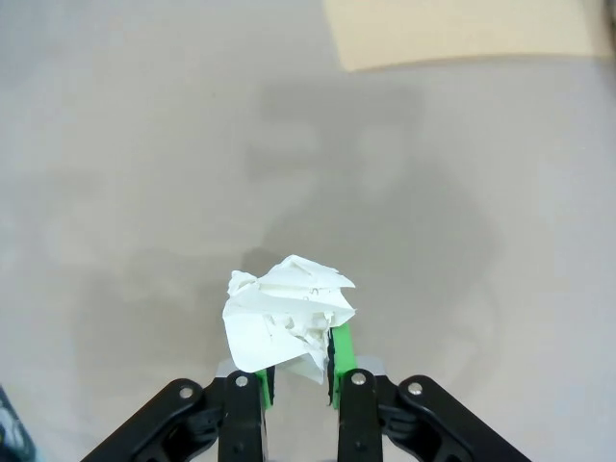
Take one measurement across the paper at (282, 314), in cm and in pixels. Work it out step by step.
Physical size ≈ 4.4 cm
Edges: (225, 306), (341, 324)
Size in the image = √((341 − 225)² + (324 − 306)²) = 117 px
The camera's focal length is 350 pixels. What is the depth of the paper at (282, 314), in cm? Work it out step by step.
Depth = focal length × physical size ÷ size in the image = 350 × 4.4 ÷ 117 = 13.2 cm
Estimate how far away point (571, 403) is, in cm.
20.0
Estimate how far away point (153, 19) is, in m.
0.154
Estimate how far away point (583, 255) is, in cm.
17.7
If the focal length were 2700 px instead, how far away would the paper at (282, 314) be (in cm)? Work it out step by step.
Depth = focal length × physical size ÷ size in the image = 2700 × 4.4 ÷ 117 = 101.5 cm
